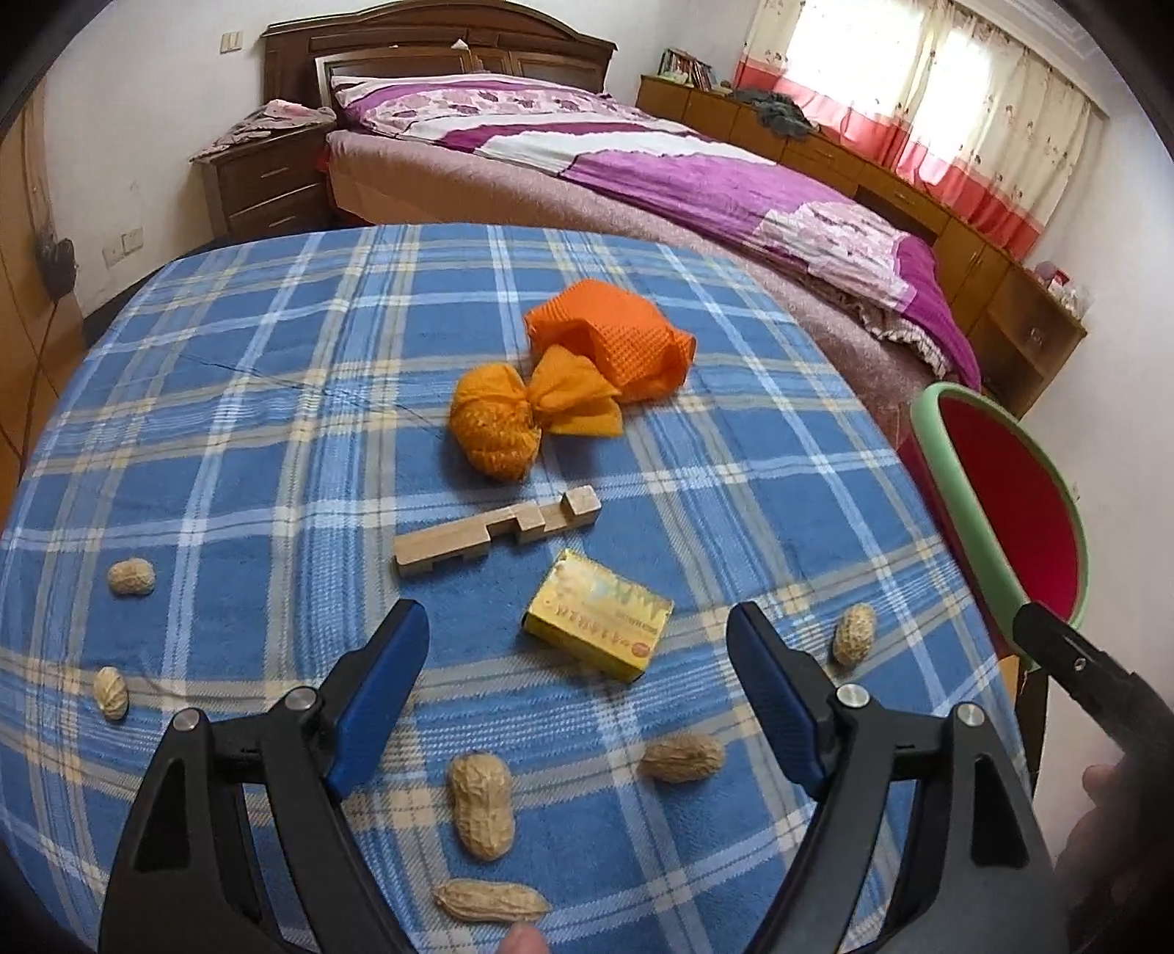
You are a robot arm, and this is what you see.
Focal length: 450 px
From the camera's viewpoint, the farther of the small yellow box and the purple quilt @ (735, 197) is the purple quilt.
In the comparison between the nightstand and the shell @ (858, 624), the closer to the camera is the shell.
The physical width of the small yellow box comes out to 40mm.
